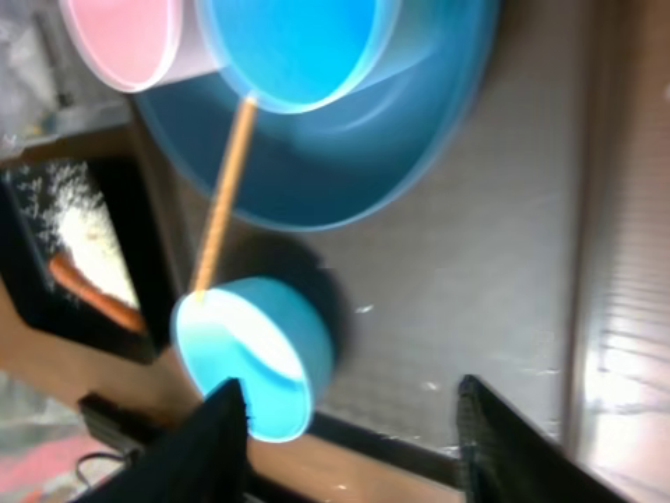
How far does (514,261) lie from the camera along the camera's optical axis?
0.22m

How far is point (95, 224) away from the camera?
431mm

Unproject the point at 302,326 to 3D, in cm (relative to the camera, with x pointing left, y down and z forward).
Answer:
(2.1, 4.8, 29.1)

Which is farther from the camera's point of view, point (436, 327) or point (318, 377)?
point (318, 377)

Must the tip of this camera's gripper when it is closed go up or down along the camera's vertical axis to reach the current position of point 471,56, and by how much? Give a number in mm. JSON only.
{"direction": "up", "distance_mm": 103}

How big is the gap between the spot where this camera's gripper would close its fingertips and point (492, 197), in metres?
0.16

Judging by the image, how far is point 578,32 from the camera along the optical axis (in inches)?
6.94

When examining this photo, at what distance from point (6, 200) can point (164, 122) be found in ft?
1.21

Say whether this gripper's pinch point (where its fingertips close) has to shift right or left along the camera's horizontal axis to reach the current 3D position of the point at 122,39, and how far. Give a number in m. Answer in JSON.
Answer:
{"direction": "left", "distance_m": 0.094}

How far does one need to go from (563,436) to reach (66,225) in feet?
1.55

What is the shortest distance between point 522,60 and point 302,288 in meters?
0.19

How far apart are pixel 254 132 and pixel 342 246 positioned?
0.09 m

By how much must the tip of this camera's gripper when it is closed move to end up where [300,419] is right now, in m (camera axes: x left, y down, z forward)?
(0.024, 0.079, 0.211)

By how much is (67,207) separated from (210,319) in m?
0.23

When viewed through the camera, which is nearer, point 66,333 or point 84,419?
point 66,333

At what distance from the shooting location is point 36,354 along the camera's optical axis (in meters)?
0.68

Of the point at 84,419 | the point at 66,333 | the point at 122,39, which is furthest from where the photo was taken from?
the point at 84,419

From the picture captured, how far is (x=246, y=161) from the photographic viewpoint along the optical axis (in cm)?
26.6

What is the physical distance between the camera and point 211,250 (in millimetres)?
254

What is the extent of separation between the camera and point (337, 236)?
11.01 inches

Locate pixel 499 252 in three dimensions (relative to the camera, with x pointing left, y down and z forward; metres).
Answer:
(-0.083, 0.000, 0.227)

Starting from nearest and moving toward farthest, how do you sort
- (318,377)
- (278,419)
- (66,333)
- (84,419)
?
(318,377) → (278,419) → (66,333) → (84,419)

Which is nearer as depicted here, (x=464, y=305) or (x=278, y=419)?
(x=464, y=305)

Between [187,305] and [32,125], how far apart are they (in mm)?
176

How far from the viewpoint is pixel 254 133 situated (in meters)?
0.27

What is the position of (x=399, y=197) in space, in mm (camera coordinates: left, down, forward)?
(-36, -29, 247)

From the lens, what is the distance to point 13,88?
0.34m
